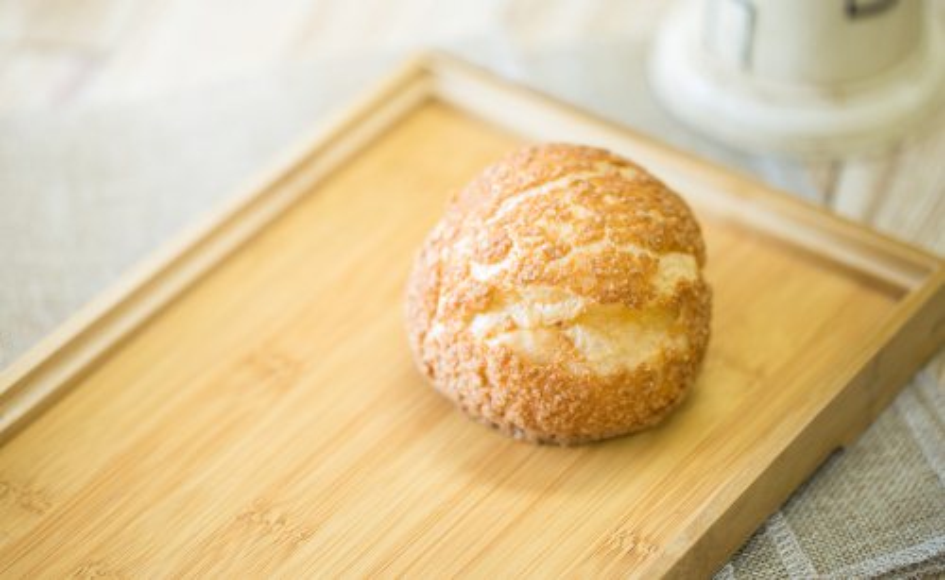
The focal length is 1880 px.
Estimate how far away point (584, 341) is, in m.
0.480
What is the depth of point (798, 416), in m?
0.481
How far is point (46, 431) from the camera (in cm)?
50.9
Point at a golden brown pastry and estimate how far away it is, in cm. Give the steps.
Pixel: (562, 295)
Edge pixels: (411, 329), (702, 265)
Size in pixels = √((702 − 411)² + (329 − 265)²) = 298 px
Actual size ≈ 7.7 cm
Depth = focal length × actual size / size in pixels = 1880 × 7.7 / 298 = 48.6 cm
